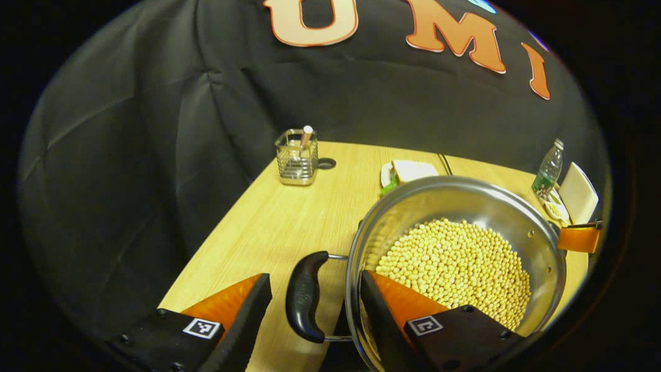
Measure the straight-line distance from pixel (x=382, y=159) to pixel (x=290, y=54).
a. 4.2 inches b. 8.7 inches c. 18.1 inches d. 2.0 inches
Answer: c.
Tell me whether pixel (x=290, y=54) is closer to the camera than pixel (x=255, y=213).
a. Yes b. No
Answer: b.
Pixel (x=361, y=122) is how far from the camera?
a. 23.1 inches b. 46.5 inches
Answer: a.
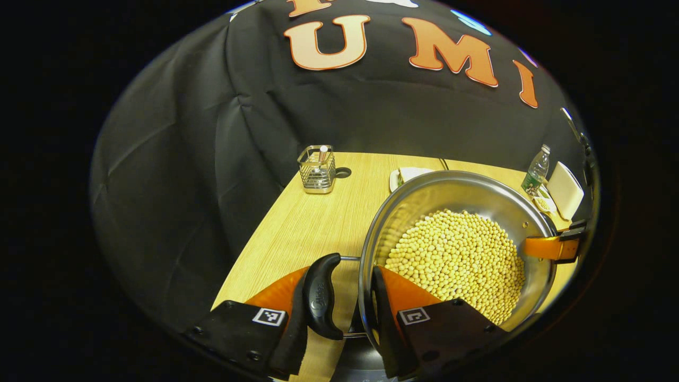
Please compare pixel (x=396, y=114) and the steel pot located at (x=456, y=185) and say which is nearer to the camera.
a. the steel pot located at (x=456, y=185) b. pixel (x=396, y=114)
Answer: a.
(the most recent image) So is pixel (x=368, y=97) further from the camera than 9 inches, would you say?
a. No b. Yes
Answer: b.
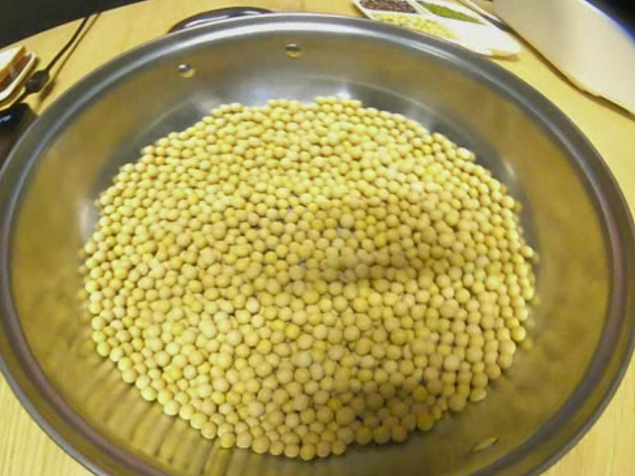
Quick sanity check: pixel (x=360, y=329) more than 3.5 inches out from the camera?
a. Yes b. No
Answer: a.
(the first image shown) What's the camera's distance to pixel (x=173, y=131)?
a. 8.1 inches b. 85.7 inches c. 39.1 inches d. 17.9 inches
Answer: d.
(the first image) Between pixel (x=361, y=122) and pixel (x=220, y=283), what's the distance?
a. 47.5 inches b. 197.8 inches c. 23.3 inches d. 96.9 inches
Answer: c.
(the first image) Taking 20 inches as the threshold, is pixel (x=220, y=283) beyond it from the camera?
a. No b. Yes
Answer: a.
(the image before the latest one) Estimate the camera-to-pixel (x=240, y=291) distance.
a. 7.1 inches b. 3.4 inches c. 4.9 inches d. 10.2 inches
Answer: d.
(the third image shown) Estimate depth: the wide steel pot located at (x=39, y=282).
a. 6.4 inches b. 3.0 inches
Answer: a.
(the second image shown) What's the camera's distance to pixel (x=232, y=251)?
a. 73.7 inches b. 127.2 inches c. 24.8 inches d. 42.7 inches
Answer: c.
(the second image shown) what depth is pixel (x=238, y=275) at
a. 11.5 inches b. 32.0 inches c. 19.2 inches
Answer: a.
